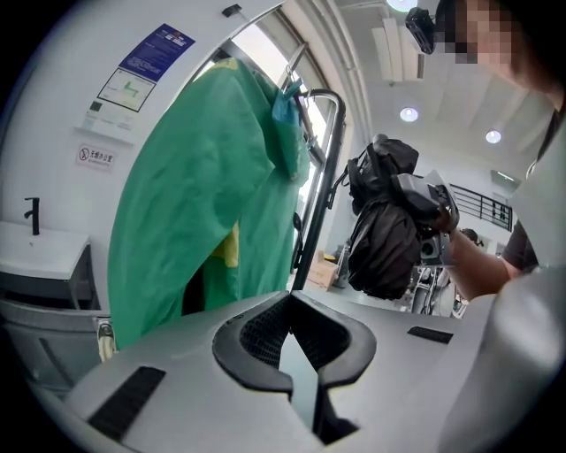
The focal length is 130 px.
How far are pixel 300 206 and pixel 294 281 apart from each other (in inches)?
94.59

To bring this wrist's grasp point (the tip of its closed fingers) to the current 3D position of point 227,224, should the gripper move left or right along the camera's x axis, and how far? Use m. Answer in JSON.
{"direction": "left", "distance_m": 0.073}

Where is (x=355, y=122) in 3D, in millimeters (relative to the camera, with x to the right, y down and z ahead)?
(2252, -3306, 3319)

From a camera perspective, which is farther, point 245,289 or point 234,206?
point 245,289

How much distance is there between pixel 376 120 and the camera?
10.752ft

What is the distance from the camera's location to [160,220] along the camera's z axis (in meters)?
0.08

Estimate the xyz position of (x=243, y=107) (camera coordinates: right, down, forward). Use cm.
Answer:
(-5.7, -16.3, 14.3)

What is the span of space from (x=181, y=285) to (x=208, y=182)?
9.2 cm

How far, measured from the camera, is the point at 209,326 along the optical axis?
0.05m

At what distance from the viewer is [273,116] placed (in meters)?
0.21

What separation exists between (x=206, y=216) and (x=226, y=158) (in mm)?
67

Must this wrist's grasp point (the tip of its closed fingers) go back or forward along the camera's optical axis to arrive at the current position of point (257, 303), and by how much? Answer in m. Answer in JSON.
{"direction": "back", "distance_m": 0.029}

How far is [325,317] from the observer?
67mm

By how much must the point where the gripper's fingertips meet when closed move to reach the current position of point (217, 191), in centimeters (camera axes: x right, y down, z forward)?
(-7.6, -8.9, 1.5)

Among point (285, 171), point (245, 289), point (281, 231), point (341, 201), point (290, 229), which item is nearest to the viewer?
point (245, 289)

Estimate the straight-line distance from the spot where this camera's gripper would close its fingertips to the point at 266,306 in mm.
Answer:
38

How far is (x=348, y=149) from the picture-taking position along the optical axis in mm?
3351

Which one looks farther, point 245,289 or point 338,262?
point 338,262

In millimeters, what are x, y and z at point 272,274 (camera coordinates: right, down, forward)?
(-39, 155, 413)

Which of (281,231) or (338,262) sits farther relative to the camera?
(338,262)

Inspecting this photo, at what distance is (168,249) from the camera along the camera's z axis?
8.4 centimetres

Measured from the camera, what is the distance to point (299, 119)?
29.9 centimetres

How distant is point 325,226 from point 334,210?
1.707 ft

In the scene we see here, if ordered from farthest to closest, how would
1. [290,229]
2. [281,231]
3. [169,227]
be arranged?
1. [290,229]
2. [281,231]
3. [169,227]

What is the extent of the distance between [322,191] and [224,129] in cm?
19.7

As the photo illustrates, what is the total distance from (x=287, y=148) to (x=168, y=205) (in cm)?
25.1

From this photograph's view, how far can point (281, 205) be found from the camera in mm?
374
